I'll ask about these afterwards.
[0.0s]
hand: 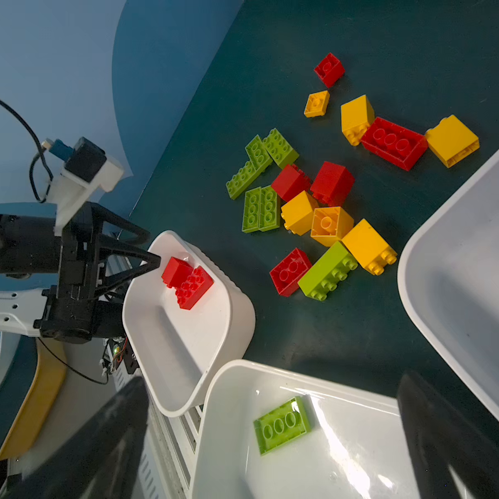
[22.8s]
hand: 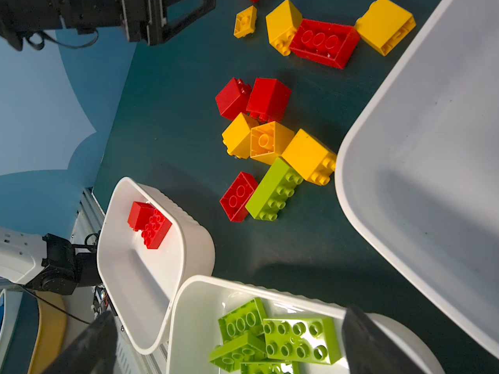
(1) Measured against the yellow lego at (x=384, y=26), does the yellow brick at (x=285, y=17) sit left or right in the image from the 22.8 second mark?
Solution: Left.
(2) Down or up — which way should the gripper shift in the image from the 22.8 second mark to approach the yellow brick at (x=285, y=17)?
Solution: Up.
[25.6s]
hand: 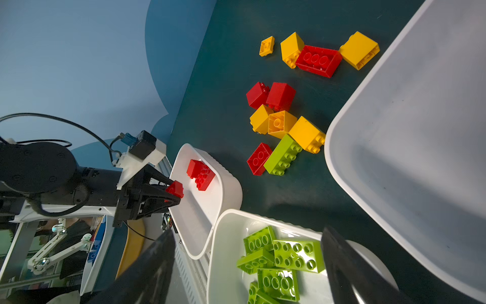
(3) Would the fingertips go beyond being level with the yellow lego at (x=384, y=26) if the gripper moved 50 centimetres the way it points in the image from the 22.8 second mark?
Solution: Yep.
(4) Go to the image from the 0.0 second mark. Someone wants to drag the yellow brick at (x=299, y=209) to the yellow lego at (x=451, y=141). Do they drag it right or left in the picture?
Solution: Right.
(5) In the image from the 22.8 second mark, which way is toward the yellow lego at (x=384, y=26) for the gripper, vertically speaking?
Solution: Up.
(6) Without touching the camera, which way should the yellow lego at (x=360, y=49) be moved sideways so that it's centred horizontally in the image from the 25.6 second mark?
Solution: Left.
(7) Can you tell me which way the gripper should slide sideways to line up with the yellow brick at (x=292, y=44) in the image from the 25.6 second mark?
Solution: Right.
